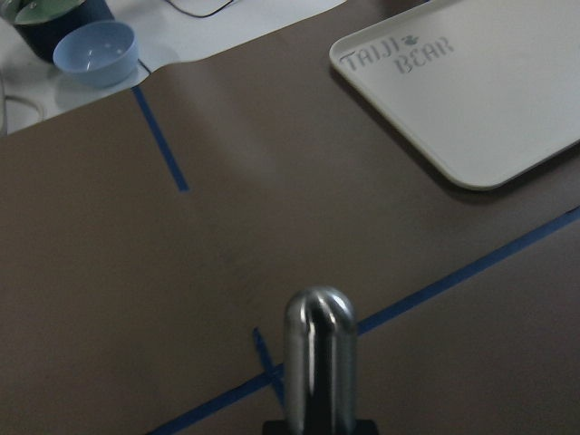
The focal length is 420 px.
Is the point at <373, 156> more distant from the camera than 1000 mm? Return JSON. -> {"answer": false}
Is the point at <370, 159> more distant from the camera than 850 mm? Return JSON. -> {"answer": false}
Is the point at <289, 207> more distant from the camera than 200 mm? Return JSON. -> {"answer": true}
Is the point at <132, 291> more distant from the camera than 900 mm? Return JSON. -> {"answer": false}
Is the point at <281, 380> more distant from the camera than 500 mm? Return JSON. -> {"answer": false}
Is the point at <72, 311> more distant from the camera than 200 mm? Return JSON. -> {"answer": true}
